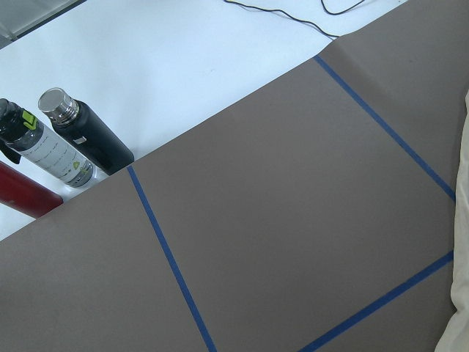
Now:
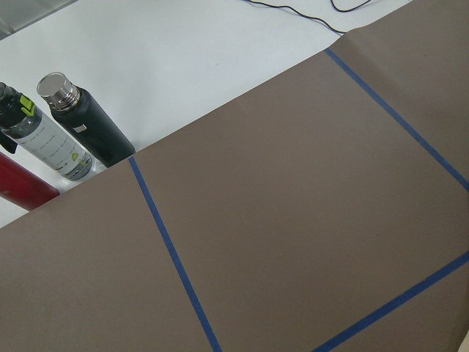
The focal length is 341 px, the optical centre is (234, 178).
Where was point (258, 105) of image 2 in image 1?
[250, 114]
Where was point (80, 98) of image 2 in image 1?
[79, 111]
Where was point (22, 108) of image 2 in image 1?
[24, 122]
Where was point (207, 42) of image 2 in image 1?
[201, 47]
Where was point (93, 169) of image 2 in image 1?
[94, 176]
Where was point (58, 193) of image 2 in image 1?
[61, 201]
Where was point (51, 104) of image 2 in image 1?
[52, 118]
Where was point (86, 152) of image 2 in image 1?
[86, 160]
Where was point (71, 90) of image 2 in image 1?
[70, 104]
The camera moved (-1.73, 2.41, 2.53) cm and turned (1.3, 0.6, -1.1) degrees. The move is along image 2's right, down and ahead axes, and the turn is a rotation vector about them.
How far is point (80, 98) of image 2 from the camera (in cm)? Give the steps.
Same point in image 1: (79, 111)
Lens distortion: small
With the camera's turn undone = (79, 111) rotated by (-1.3, -0.6, 1.1) degrees = (77, 116)
Disparity in y = 116 − 98 = 18 px
Pixels from centre = 116 − 178 = -62 px
Depth = (focal length × move down − pixels from centre × move ahead) ÷ disparity = (341 × 2.41 − (-62) × 2.53) ÷ 18 = (821.81 − (-156.86)) ÷ 18 = 978.67 ÷ 18 = 54.4 cm
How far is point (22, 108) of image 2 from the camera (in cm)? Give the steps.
Same point in image 1: (24, 122)
Lens distortion: small
With the camera's turn undone = (24, 122) rotated by (-1.3, -0.6, 1.1) degrees = (21, 126)
Disparity in y = 126 − 108 = 18 px
Pixels from centre = 126 − 178 = -52 px
Depth = (focal length × move down − pixels from centre × move ahead) ÷ disparity = (341 × 2.41 − (-52) × 2.53) ÷ 18 = (821.81 − (-131.56)) ÷ 18 = 953.37 ÷ 18 = 53.0 cm
